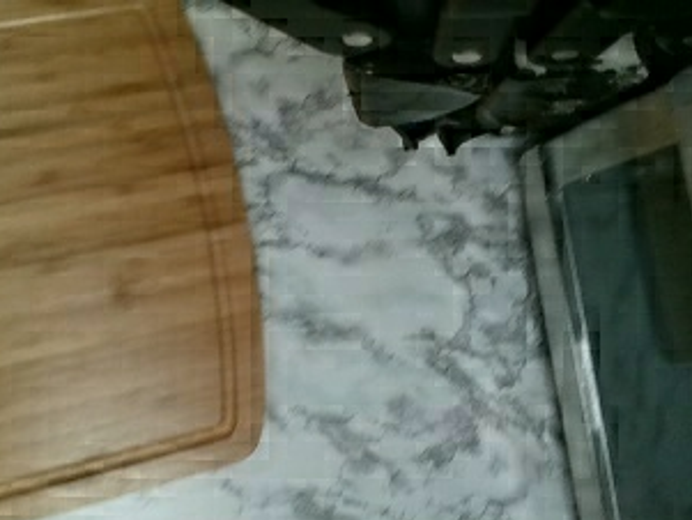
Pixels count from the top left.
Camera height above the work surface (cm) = 44
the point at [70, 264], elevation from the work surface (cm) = 2
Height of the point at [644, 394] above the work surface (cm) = 5
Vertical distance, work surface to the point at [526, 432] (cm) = 0
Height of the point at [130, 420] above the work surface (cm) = 2
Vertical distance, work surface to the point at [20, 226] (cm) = 2
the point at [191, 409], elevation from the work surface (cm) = 2
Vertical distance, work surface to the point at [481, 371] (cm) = 0
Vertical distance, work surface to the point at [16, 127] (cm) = 2
